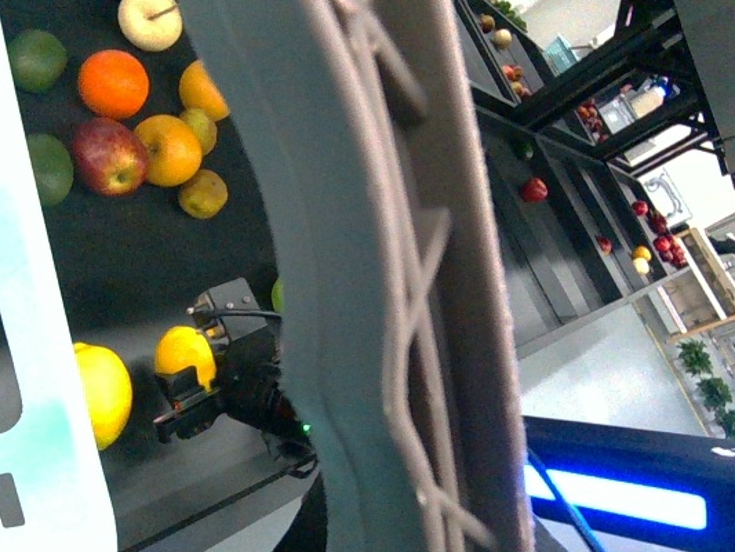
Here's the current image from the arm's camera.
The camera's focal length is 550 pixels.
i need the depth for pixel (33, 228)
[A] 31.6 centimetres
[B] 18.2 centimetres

[B]

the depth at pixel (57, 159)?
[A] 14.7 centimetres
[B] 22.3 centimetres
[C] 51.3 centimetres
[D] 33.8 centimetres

[C]

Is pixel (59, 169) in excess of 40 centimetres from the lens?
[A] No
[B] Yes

[B]

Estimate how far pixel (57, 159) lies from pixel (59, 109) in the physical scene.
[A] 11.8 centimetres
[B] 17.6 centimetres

[A]

